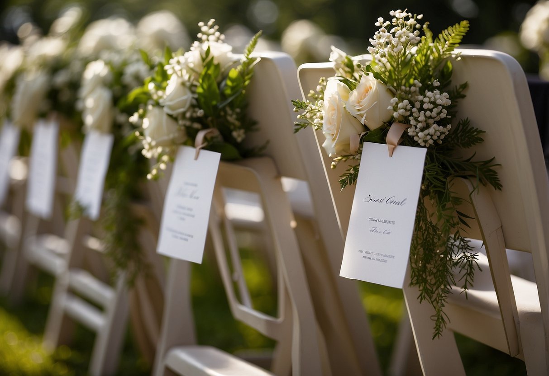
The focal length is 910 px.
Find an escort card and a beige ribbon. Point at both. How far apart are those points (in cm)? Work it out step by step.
Escort card: at (384, 215), depth ≈ 117.4 cm
Beige ribbon: at (395, 136), depth ≈ 116.6 cm
Offset across the image ≈ 10.3 cm
Depth offset = 117.4 − 116.6 = 0.8 cm
Straight-line distance = √(offset across the image² + depth offset²) = √(10.3² + 0.8²) = 10.3 cm
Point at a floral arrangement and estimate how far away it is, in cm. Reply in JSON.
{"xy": [424, 121], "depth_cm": 115.6}
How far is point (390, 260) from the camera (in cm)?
115.1
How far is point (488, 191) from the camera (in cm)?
118.1
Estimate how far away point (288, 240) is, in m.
1.441
